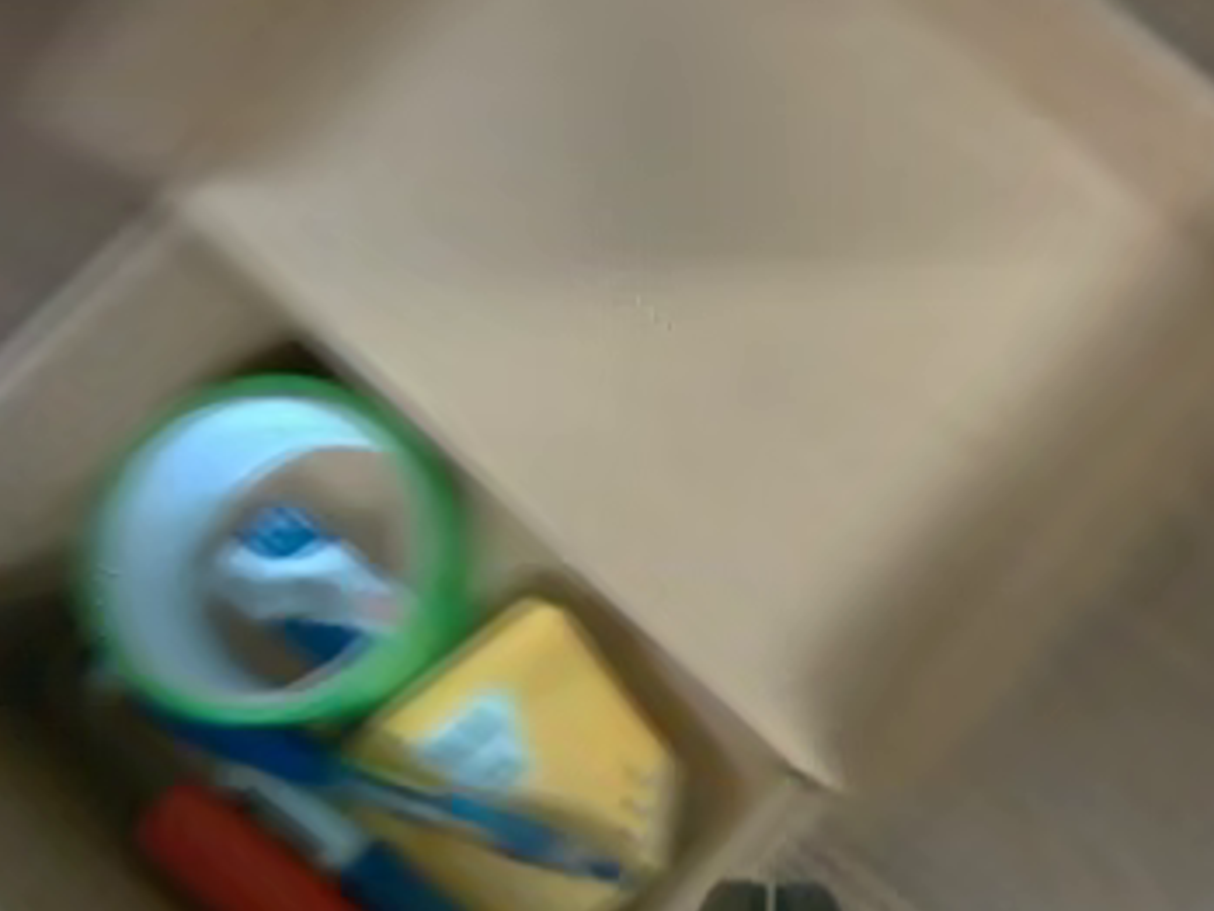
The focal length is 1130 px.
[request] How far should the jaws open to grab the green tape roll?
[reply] ~94 mm
